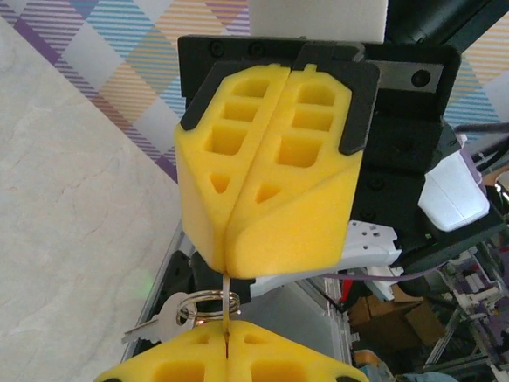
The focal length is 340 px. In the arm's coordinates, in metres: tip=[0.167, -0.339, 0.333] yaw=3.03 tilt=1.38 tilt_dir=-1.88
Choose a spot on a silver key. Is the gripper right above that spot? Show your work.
Silver key: pixel (148, 329)
Where the gripper would land: below the image
Error right in the image ≈ 0.157 m
Error up in the image ≈ 0.179 m
Image right, in the arm's axes = (cos(yaw), sin(yaw)) = (cos(3.03), sin(3.03)) = (-0.994, 0.111)
Image up, in the arm's axes = (-sin(yaw), cos(yaw)) = (-0.111, -0.994)
Move = error right × image right + error up × image up = 0.157 × (-0.994, 0.111) + 0.179 × (-0.111, -0.994) = (-0.176, -0.160) m
New position = tip + move = (0.167, -0.339) + (-0.176, -0.160) = (-0.009, -0.499) m
Length of the move = √((-0.176)² + (-0.160)²) = 0.238 m
Lined up (within 0.02 m)? 0.238 ≥ 0.02, so no
